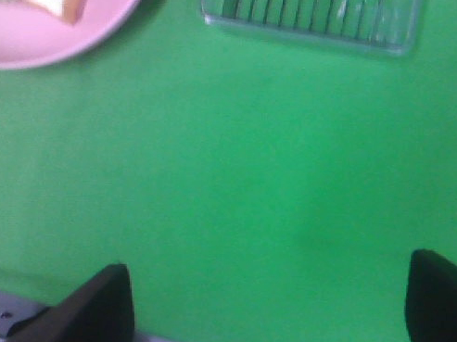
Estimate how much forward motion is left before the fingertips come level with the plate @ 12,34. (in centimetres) The plate @ 12,34: 24.8 centimetres.
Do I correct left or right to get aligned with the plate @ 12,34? Looks like left.
